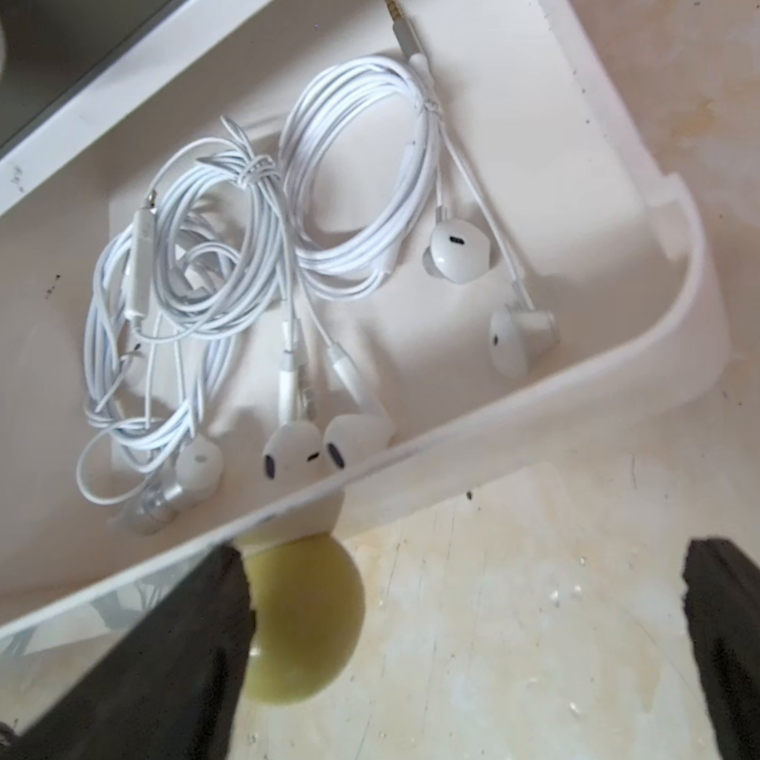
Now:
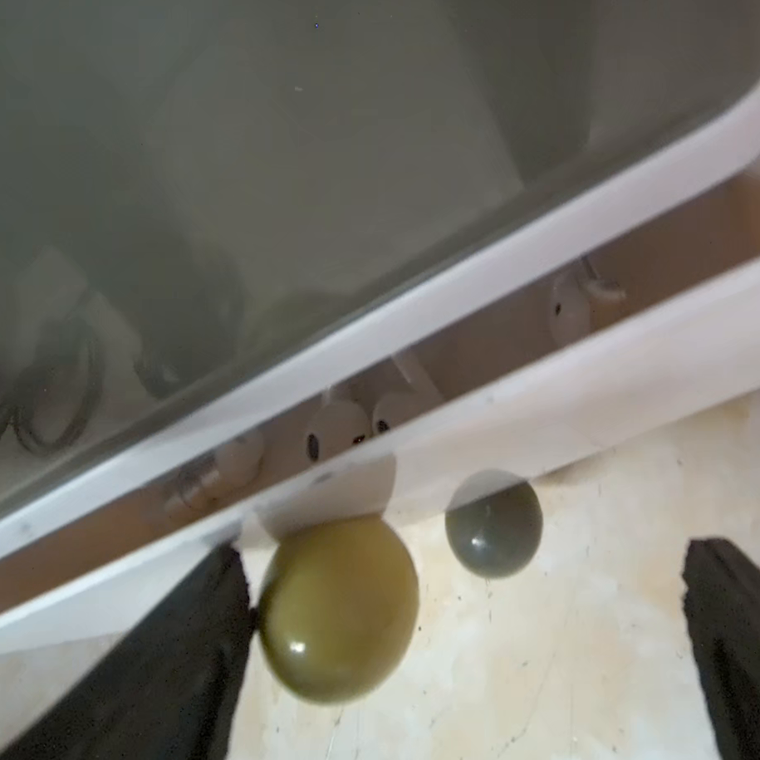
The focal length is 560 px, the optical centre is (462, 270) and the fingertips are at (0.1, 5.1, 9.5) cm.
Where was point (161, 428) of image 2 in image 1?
[112, 64]
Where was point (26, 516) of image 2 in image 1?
[17, 156]
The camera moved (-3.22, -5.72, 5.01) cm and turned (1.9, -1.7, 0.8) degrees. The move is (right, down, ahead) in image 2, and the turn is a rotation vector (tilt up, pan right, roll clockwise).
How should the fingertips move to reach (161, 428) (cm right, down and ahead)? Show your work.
In image 1: (112, 64)
Lens distortion: small, but non-square pixels can throw off triangulation
Depth ≈ 7.7 cm
Right of the camera ≈ -4.1 cm
Down from the camera ≈ 2.0 cm
Offset = (right, down, depth) - fingertips = (-4.1, 2.0, 7.7) - (0.1, 5.1, 9.5) = (-4.2, -3.1, -1.8) cm
Between the fingers? no
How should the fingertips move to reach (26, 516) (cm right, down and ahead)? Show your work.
In image 1: (17, 156)
Lens distortion: small, but non-square pixels can throw off triangulation
Depth ≈ 9.1 cm
Right of the camera ≈ -7.1 cm
Down from the camera ≈ 3.7 cm
Offset = (right, down, depth) - fingertips = (-7.1, 3.7, 9.1) - (0.1, 5.1, 9.5) = (-7.2, -1.4, -0.4) cm
Between the fingers? no
